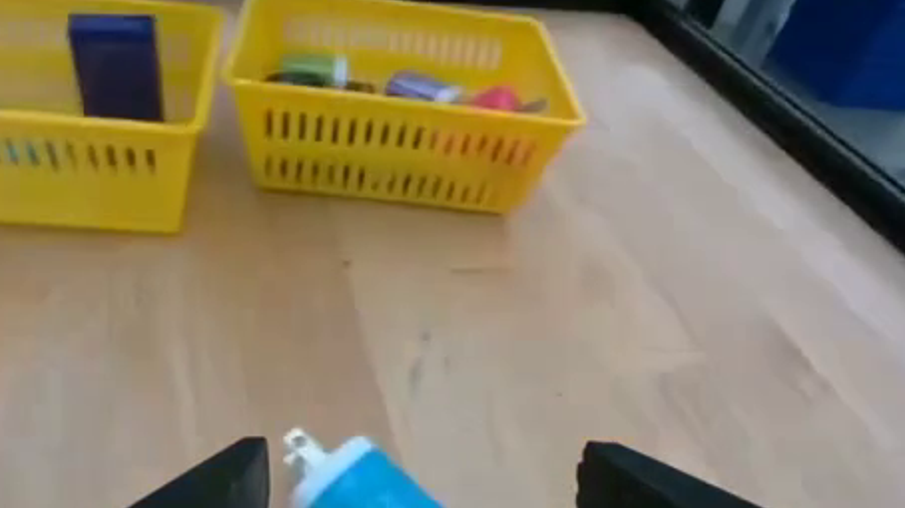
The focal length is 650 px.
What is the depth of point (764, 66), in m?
2.699
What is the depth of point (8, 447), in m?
0.196
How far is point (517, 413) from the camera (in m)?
0.231
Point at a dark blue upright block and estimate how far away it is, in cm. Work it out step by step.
Pixel: (112, 64)
Endpoints: (74, 70), (159, 65)
Span in pixels = √((159 - 74)² + (70 - 65)²) = 85 px
Real span ≈ 3.4 cm
Depth = focal length × real span / span in pixels = 650 × 3.4 / 85 = 26.0 cm
